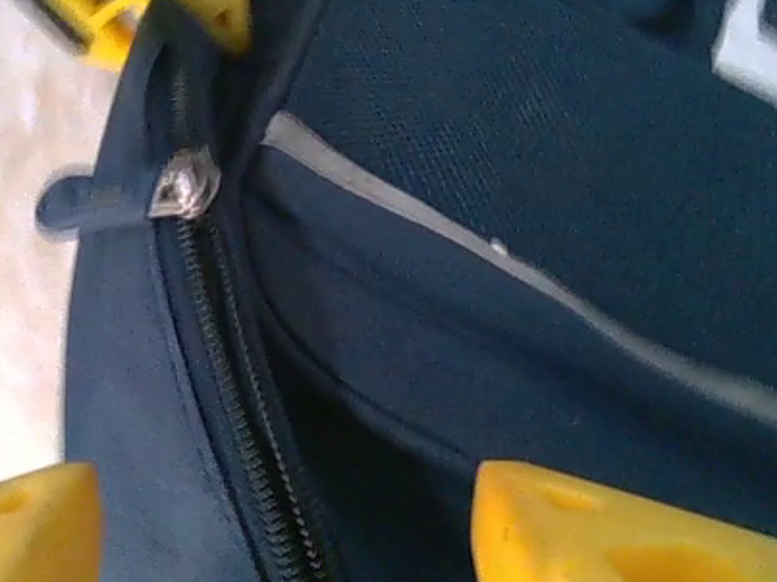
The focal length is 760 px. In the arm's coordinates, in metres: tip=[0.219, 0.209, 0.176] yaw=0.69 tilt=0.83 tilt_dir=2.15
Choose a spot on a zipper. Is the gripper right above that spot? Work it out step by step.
Zipper: pixel (249, 438)
Where the gripper would land: (260, 504)
Offset right in the picture: about -0.002 m
Offset up in the picture: about 0.011 m
Picture right, in the arm's axes = (cos(yaw), sin(yaw)) = (cos(0.69), sin(0.69)) = (0.771, 0.637)
Picture up, in the arm's axes = (-sin(yaw), cos(yaw)) = (-0.637, 0.771)
Move = offset right * picture right + offset up * picture up = -0.002 * (0.771, 0.637) + 0.011 * (-0.637, 0.771) = (-0.009, 0.007) m
Goal = tip + move = (0.219, 0.209) + (-0.009, 0.007) = (0.210, 0.216) m
Distance to move = sqrt((-0.009)^2 + 0.007^2) = 0.011 m
Lined up (within 0.02 m)? 0.011 < 0.02, so yes
